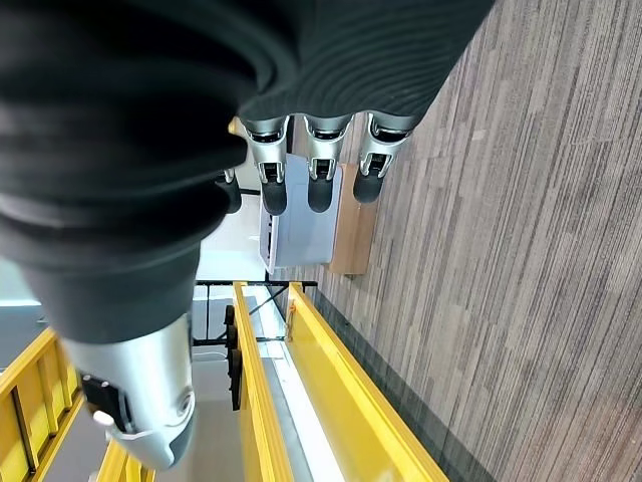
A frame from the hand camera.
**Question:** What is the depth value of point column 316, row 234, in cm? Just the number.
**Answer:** 112.7

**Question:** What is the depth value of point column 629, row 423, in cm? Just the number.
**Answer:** 48.4

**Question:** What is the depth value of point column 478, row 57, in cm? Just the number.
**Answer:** 74.2

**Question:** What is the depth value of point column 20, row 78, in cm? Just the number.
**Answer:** 3.9

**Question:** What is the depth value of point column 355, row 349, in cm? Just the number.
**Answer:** 133.4

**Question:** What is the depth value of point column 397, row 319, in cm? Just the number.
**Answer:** 105.4

